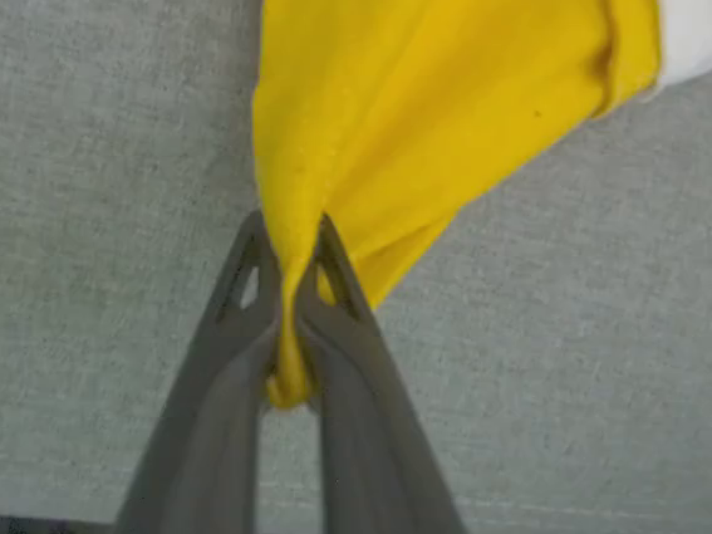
How far is the surface at <475, 82> from where the picture was taken?

13.2 centimeters

Given the surface at <695, 307> and the surface at <421, 97>, return the one closer to the camera.

The surface at <421, 97>

How far away does the surface at <448, 79> sit from the point where this was shot?

13.1 centimeters

